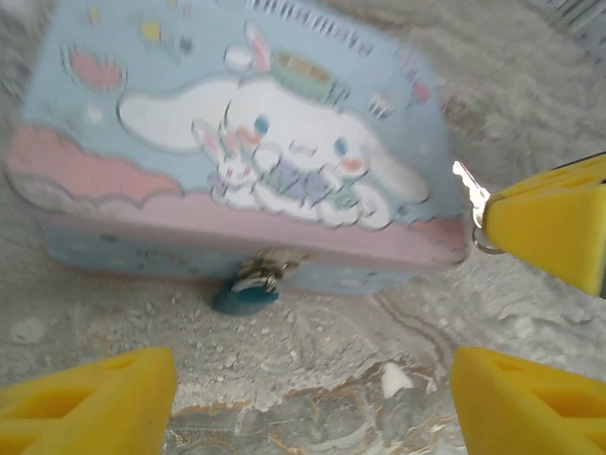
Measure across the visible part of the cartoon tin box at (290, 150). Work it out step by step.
Actual size ≈ 17.5 cm
Endpoints: (9, 150), (448, 150)
Apparent size = 448 − 9 = 439 px
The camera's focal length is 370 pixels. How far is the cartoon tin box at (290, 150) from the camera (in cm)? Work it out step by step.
Distance from the camera = focal length × actual size ÷ apparent size = 370 × 17.5 ÷ 439 = 14.7 cm
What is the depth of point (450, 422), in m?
0.218
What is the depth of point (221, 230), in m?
0.116
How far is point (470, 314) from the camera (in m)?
0.259
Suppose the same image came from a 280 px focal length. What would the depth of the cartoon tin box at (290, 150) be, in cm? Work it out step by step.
Distance from the camera = focal length × actual size ÷ apparent size = 280 × 17.5 ÷ 439 = 11.2 cm
